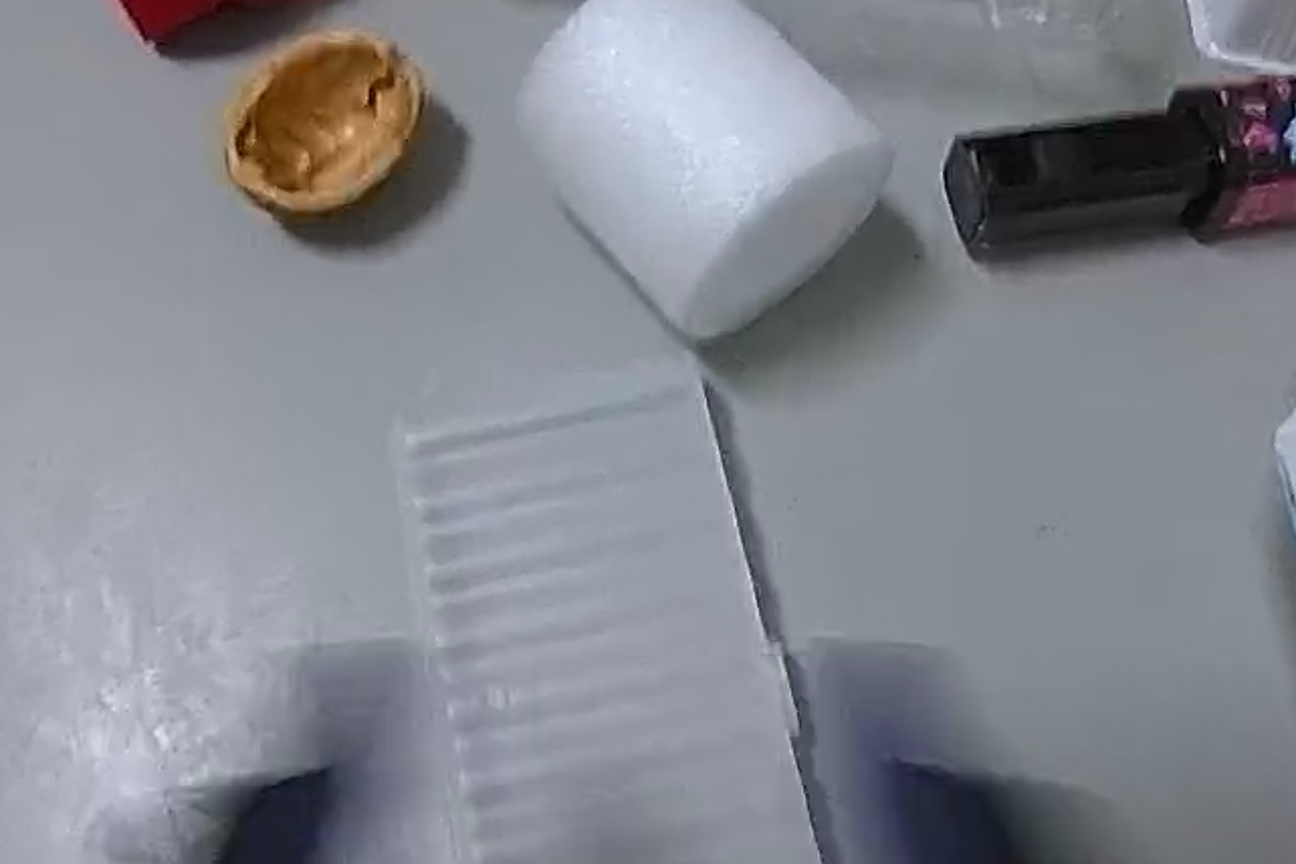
Which side of the white foam cylinder @ x=699, y=150, right or left as the camera sees it, would you poke so that it slides farther from the dark patterned tube @ x=1244, y=154?
right

If you're looking at the dark patterned tube @ x=1244, y=154 in the image and want to look at the white foam cylinder @ x=699, y=150 next, which way do you shift your gaze, right or left?
left

